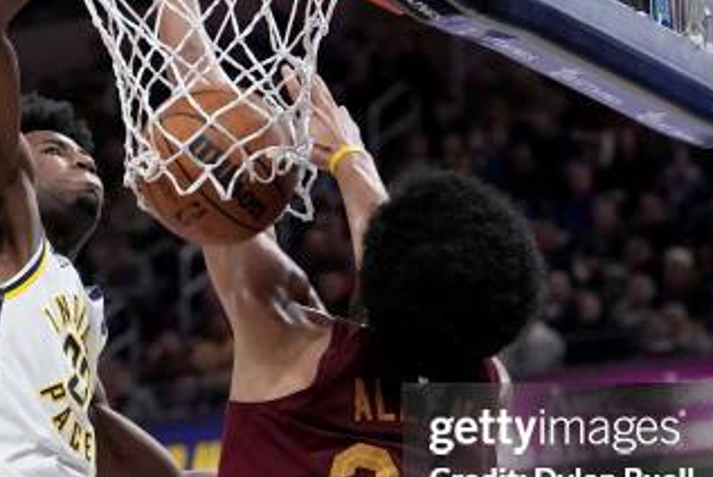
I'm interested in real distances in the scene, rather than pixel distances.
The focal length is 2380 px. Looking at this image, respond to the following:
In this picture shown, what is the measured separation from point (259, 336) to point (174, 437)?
355 inches

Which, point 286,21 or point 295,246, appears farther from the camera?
point 295,246

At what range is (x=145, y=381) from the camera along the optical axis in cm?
1353

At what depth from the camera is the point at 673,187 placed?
45.1 ft

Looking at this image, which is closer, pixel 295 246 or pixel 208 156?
pixel 208 156

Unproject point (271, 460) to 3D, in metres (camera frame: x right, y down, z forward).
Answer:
(-0.14, 0.35, 3.78)

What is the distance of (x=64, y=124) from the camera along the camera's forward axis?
510 cm

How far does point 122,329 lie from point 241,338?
10.8m

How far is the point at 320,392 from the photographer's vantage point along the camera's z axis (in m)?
3.78

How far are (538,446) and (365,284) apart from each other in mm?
2395

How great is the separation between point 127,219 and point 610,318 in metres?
3.96

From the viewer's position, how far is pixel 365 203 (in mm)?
4283

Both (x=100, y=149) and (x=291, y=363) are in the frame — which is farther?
(x=100, y=149)

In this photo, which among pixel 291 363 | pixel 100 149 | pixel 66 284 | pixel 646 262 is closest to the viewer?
pixel 291 363

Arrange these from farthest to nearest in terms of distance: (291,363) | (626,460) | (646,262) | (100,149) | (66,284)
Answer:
(100,149), (646,262), (626,460), (66,284), (291,363)

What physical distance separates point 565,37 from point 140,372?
9662mm

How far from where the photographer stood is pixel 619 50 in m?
4.38

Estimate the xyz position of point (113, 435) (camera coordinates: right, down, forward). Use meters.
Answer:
(-0.52, 0.42, 5.06)

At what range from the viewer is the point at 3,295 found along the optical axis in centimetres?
447

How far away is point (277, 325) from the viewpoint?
3.84m

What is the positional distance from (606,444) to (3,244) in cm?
255

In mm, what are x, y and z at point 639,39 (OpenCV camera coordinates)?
(527, -370, 4460)

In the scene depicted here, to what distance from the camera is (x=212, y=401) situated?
42.2ft
